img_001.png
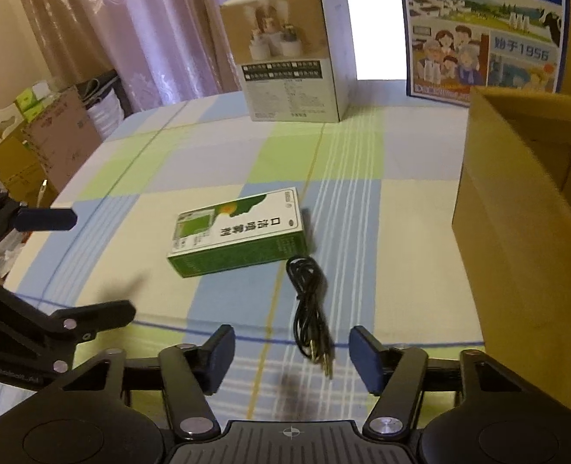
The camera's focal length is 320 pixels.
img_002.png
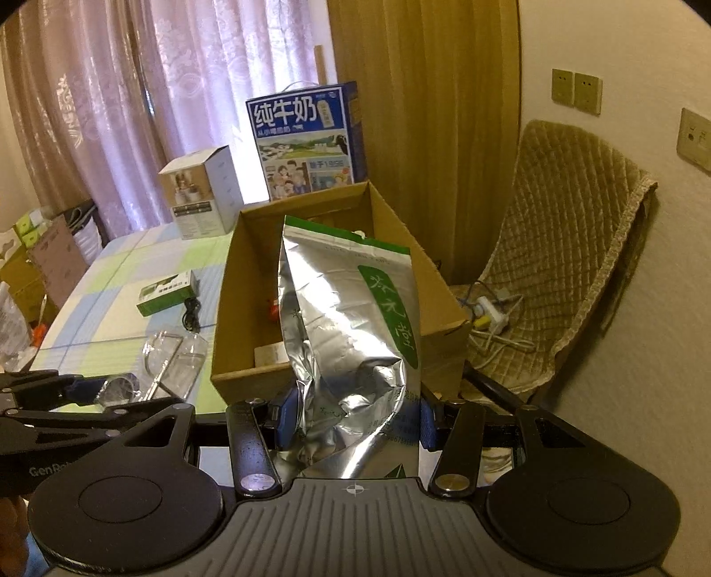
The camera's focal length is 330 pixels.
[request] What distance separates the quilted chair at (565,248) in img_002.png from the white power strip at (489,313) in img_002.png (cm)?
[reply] approximately 27.1 centimeters
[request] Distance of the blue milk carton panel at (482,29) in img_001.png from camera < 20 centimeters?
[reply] no
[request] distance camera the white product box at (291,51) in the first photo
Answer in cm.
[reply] approximately 34.3 centimeters
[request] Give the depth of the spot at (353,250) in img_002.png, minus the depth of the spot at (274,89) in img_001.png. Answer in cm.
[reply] -25.1 centimeters
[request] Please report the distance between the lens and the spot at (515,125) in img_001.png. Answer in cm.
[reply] approximately 16.6 centimeters
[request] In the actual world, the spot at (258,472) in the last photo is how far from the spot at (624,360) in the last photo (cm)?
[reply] approximately 78.6 centimeters
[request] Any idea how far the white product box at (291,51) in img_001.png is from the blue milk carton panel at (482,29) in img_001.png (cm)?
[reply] approximately 24.4 centimeters
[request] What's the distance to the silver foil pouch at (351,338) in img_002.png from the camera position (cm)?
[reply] approximately 11.8 centimeters
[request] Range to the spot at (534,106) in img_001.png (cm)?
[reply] approximately 15.3 centimeters
